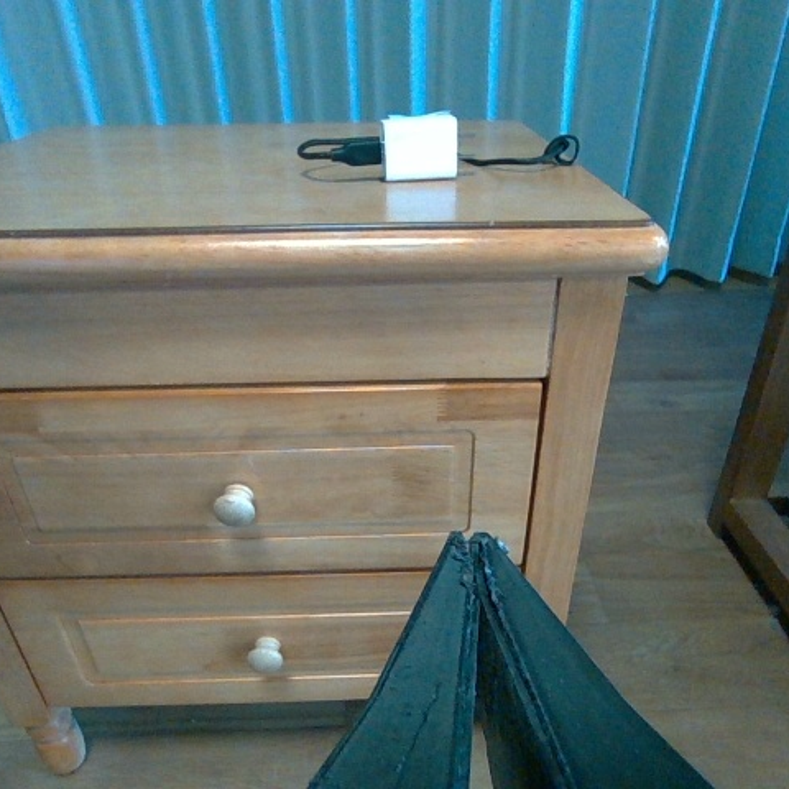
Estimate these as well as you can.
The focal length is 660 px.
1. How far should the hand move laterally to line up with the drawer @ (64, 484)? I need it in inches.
8.7 in left.
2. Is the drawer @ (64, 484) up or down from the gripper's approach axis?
Down.
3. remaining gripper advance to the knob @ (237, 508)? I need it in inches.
9.3 in.
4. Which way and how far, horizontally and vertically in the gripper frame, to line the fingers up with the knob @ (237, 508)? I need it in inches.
4.3 in left and 7.3 in down.
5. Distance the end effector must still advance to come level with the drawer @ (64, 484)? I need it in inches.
9.9 in.
